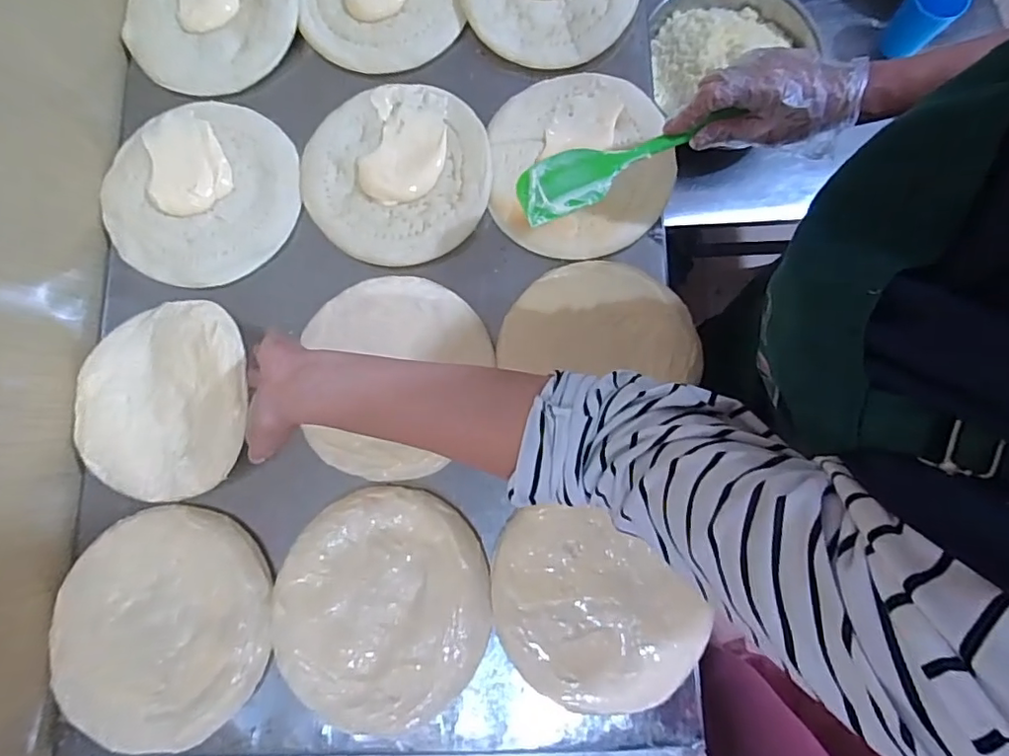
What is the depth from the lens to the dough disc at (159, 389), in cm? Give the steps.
Edges: (163, 303), (162, 503)
Real size across the view ~ 19.5 cm
Size in pixels = sqrt((163 - 162)**2 + (503 - 303)**2) = 200 px
Focal length ~ 560 px
Distance from the camera = focal length * real size / size in pixels = 560 * 19.5 / 200 = 54.6 cm
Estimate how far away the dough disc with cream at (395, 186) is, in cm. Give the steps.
Edges: (301, 175), (492, 175)
Real size across the view ~ 20.4 cm
Size in pixels = 492 - 301 = 191 px
Distance from the camera = focal length * real size / size in pixels = 560 * 20.4 / 191 = 59.8 cm
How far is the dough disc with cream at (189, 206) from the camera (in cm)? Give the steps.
Edges: (100, 195), (300, 195)
Real size across the view ~ 21.3 cm
Size in pixels = 300 - 100 = 200 px
Distance from the camera = focal length * real size / size in pixels = 560 * 21.3 / 200 = 59.6 cm
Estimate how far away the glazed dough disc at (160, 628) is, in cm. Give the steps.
Edges: (163, 504), (163, 753)
Real size across the view ~ 22.8 cm
Size in pixels = 753 - 504 = 249 px
Distance from the camera = focal length * real size / size in pixels = 560 * 22.8 / 249 = 51.3 cm
